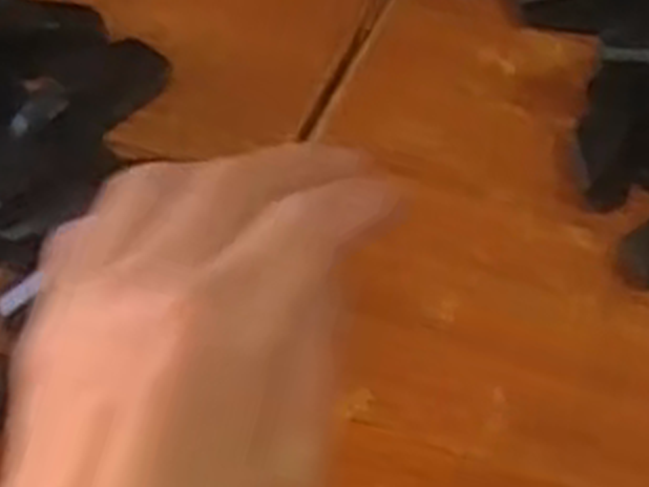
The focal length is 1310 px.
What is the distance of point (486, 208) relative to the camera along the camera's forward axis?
449 mm

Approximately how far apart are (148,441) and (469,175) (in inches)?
7.62

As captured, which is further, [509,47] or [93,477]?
[509,47]

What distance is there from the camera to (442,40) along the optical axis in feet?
1.637

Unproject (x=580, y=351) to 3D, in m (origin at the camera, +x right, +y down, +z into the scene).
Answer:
(0.081, 0.034, 0.410)

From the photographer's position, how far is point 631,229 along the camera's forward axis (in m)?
0.437

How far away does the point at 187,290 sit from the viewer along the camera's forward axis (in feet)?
1.014

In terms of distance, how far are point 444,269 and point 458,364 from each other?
0.036m

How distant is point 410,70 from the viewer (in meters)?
0.492

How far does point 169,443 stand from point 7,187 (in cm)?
17.9

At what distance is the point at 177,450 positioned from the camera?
0.302 metres

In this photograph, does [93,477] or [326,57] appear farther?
[326,57]

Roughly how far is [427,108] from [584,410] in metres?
0.136

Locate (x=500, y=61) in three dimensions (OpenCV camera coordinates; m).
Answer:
(0.066, -0.068, 0.490)

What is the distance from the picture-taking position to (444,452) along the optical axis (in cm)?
39.3

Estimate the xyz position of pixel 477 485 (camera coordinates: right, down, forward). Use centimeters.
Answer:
(4.5, 7.1, 38.6)

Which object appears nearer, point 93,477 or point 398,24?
point 93,477

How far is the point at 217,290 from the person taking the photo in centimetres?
31.1

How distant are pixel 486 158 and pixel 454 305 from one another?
0.067 m

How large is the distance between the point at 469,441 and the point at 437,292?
0.175ft

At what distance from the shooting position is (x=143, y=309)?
0.313 meters
